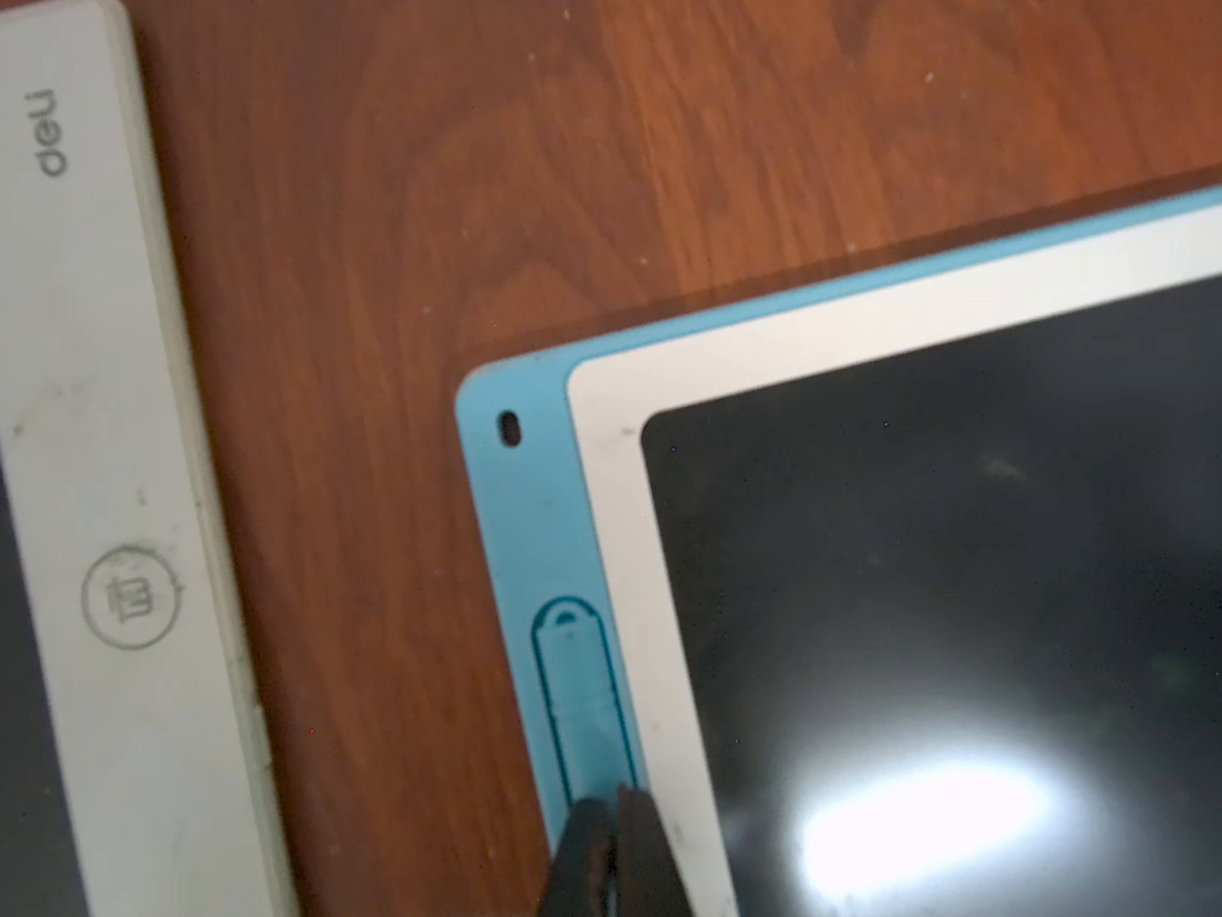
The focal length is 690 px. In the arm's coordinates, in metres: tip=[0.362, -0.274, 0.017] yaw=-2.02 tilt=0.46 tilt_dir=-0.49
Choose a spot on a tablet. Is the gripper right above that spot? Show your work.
Tablet: at (1059, 577)
Going straight down, the gripper lands at: (616, 812)
Offset right in the picture ≈ 0.062 m
Offset up in the picture ≈ 0.031 m
Picture right, in the arm's axes = (cos(yaw), sin(yaw)) = (cos(-2.02), sin(-2.02)) = (-0.434, -0.901)
Picture up, in the arm's axes = (-sin(yaw), cos(yaw)) = (0.901, -0.434)
Move = offset right × picture right + offset up × picture up = 0.062 × (-0.434, -0.901) + 0.031 × (0.901, -0.434) = (0.001, -0.069) m
Target = tip + move = (0.362, -0.274) + (0.001, -0.069) = (0.363, -0.343) m
Distance to move = √(0.001² + (-0.069)²) = 0.069 m
Lined up (within 0.02 m)? 0.069 ≥ 0.02, so no
